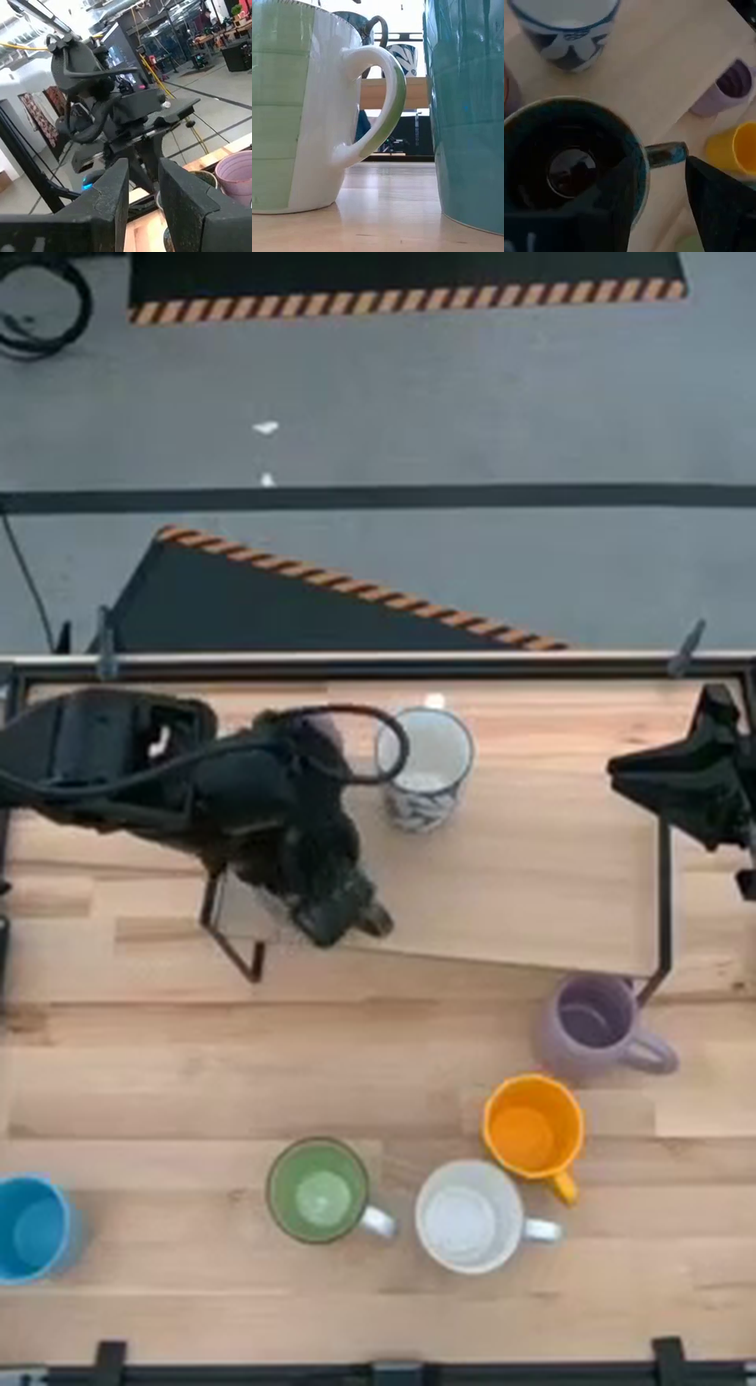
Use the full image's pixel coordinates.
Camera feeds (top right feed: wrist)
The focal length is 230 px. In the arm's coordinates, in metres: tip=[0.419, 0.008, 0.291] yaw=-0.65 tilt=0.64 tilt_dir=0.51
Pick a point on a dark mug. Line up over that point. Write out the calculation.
Dark mug: at (560, 164)
Going straight down, the gripper lands at: (646, 170)
Offset right in the picture ≈ -0.054 m
Offset up in the picture ≈ 0.008 m
Picture right, in the arm's axes = (cos(yaw), sin(yaw)) = (cos(-0.65), sin(-0.65)) = (0.796, -0.605)
Picture up, in the arm's axes = (-sin(yaw), cos(yaw)) = (0.605, 0.796)
Move = offset right × picture right + offset up × picture up = -0.054 × (0.796, -0.605) + 0.008 × (0.605, 0.796) = (-0.038, 0.039) m
Goal = tip + move = (0.419, 0.008) + (-0.038, 0.039) = (0.381, 0.047) m
Length of the move = √((-0.038)² + 0.039²) = 0.054 m
Already lined up (within 0.02 m)? 0.054 ≥ 0.02, so no
